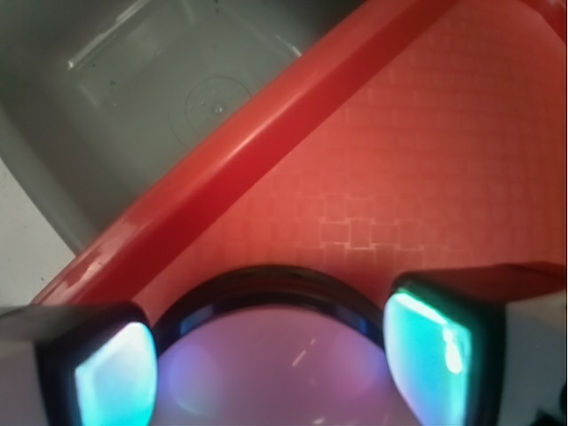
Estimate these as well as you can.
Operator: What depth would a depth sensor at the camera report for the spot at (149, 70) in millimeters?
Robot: about 99 mm
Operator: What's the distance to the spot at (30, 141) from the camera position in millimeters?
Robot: about 97 mm
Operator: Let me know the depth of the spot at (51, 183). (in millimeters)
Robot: about 96 mm
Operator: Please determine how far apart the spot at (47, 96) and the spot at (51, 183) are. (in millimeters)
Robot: about 33 mm
